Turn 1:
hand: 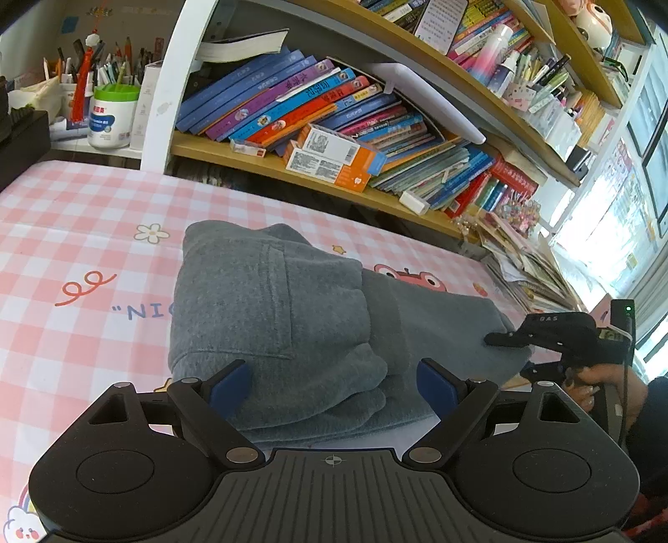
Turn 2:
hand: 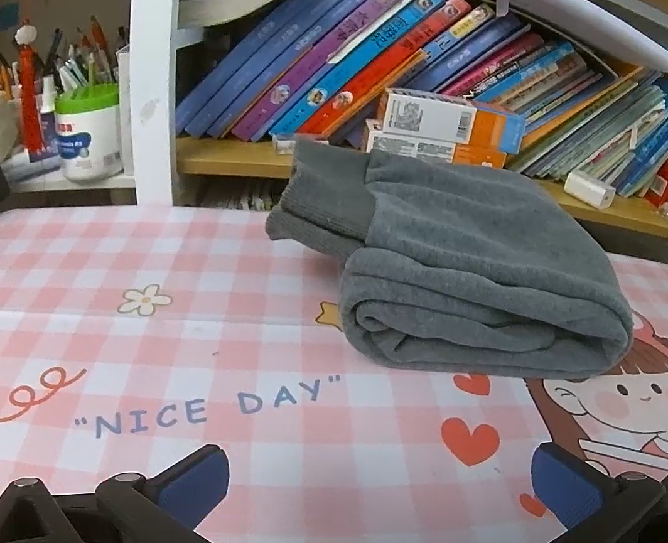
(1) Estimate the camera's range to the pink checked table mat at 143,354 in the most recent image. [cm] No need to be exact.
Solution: 27 centimeters.
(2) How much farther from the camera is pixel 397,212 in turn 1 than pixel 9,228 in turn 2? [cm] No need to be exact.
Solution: 17 centimeters.
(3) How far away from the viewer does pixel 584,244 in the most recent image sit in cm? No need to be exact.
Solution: 30 centimeters.
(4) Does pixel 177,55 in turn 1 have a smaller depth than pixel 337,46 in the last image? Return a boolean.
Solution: True
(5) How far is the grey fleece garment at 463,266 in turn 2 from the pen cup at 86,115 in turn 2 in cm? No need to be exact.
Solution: 43 centimeters.
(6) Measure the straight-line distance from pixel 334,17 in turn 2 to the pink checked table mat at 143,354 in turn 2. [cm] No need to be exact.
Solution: 37 centimeters.
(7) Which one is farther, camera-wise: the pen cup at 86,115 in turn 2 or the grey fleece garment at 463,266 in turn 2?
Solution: The pen cup.
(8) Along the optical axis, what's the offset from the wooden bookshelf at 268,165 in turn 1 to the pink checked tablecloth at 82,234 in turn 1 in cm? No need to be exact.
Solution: -22 centimeters.
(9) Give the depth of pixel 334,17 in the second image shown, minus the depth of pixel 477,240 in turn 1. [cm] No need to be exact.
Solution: -21 centimeters.
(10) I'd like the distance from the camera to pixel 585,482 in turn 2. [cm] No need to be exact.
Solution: 9 centimeters.
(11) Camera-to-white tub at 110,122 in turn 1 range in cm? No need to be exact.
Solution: 34 centimeters.
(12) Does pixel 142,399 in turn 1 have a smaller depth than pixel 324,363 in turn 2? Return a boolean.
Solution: True
